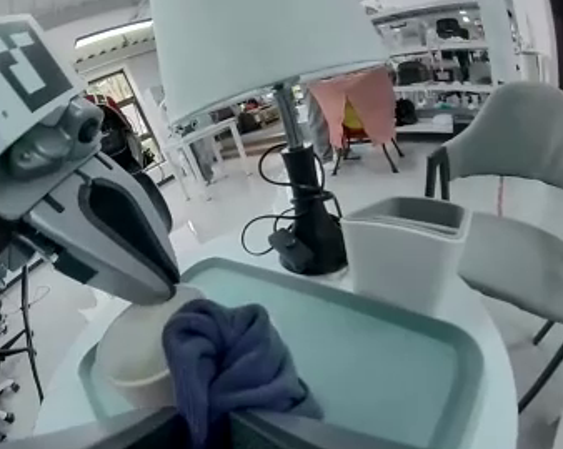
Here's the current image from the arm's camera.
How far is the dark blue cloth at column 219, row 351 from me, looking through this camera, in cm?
Approximately 10.2 centimetres.
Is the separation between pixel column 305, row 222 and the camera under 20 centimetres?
No.
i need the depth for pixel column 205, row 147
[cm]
Approximately 352.7 centimetres.
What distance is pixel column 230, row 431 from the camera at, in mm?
Approximately 81 millimetres.
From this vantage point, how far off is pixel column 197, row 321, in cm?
Approximately 10.7 centimetres.
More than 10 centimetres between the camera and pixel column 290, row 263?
Yes.
